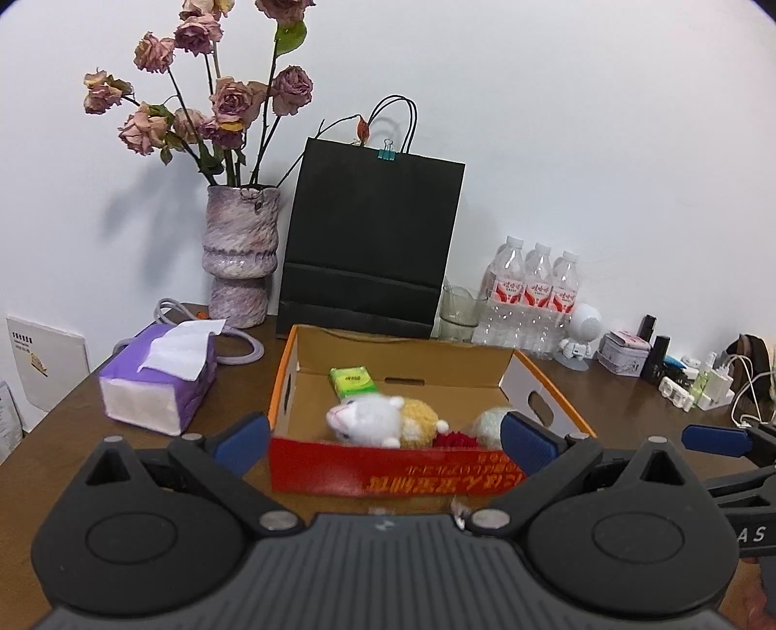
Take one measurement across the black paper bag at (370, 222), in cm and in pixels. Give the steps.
True span ≈ 24.7 cm
Edges: (292, 208), (451, 237)
Apparent span = sqrt((451 - 292)^2 + (237 - 208)^2) = 162 px
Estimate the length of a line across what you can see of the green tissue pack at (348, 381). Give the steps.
True span ≈ 5.2 cm
Edges: (331, 385), (370, 377)
Apparent span = sqrt((370 - 331)^2 + (385 - 377)^2) = 40 px
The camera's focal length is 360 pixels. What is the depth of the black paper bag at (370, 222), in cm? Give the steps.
Depth = focal length * true span / apparent span = 360 * 24.7 / 162 = 54.9 cm
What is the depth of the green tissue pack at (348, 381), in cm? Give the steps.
Depth = focal length * true span / apparent span = 360 * 5.2 / 40 = 46.8 cm
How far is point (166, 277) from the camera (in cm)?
65.7
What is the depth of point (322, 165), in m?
0.51
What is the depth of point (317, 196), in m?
0.52
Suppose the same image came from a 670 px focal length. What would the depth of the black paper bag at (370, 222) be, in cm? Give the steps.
Depth = focal length * true span / apparent span = 670 * 24.7 / 162 = 102.2 cm
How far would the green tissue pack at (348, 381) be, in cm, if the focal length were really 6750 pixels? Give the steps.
Depth = focal length * true span / apparent span = 6750 * 5.2 / 40 = 877.5 cm
